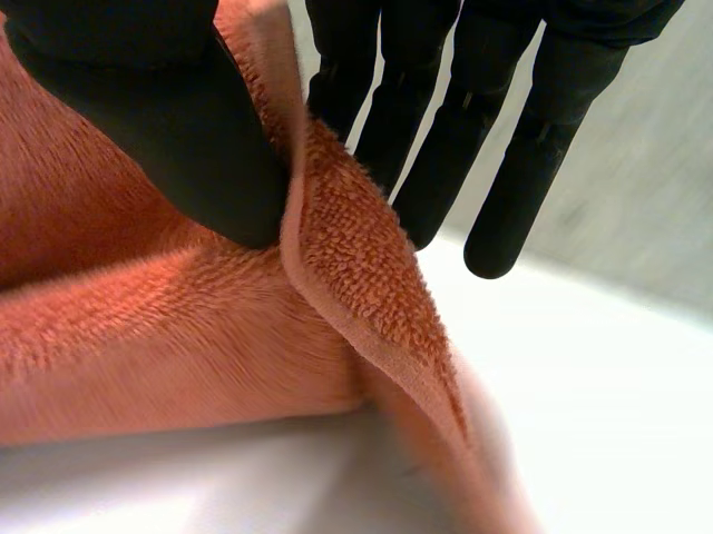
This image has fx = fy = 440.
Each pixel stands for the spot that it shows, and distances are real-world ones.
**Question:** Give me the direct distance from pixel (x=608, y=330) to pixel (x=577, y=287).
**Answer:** 114mm

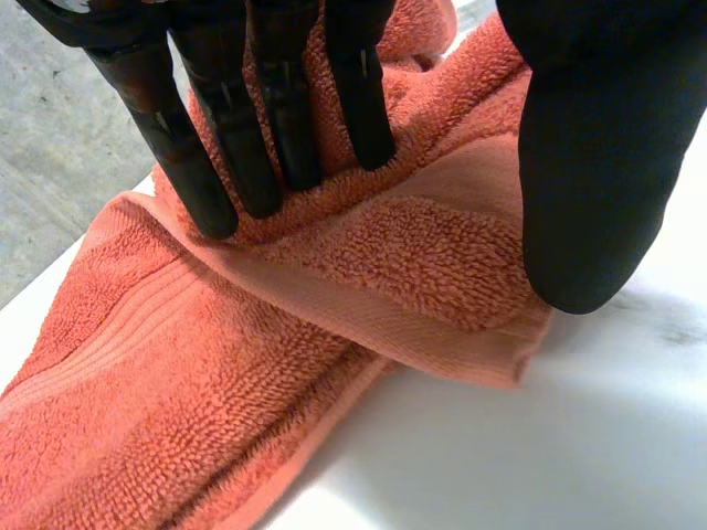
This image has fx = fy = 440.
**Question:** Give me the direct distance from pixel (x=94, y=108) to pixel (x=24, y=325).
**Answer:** 319mm

